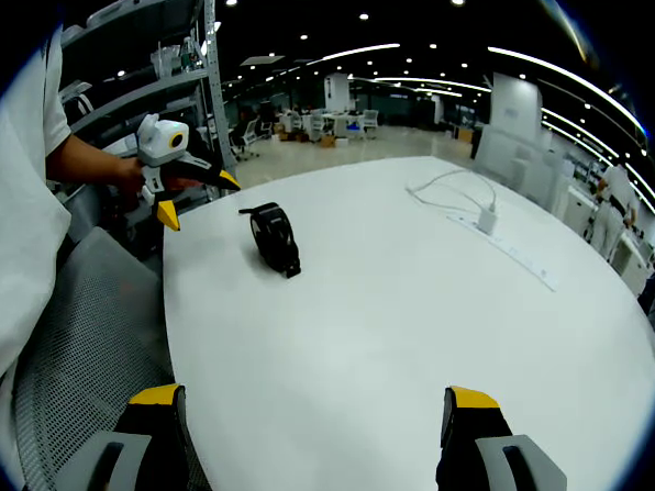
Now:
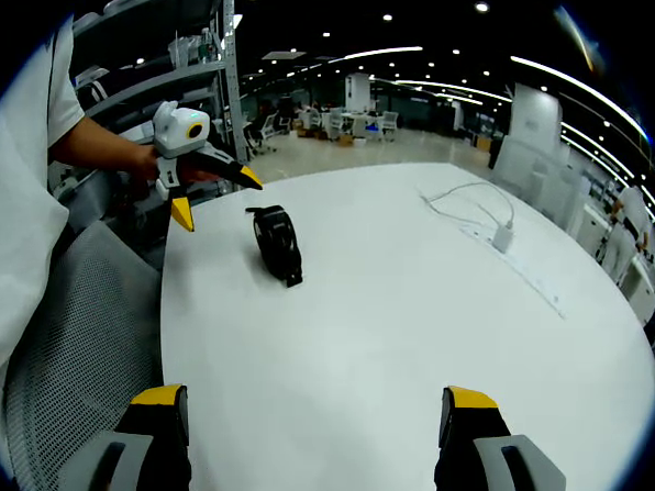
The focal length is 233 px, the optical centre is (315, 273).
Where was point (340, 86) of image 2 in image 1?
[319, 87]
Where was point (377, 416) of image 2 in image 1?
[386, 389]
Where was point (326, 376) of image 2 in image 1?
[333, 356]
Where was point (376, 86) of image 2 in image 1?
[355, 85]
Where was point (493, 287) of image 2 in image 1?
[482, 266]
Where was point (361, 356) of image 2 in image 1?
[363, 335]
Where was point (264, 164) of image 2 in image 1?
[248, 169]
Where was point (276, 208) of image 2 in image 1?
[271, 205]
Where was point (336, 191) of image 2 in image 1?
[325, 188]
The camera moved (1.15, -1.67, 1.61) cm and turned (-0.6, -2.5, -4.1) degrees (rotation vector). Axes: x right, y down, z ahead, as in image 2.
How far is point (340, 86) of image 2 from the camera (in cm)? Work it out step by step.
In image 1: (319, 87)
Lens distortion: too large to triangulate
Depth by eye ≈ 420.1 cm
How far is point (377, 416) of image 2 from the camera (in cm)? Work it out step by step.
In image 1: (386, 389)
Lens distortion: too large to triangulate
Depth by eye ≈ 17.9 cm
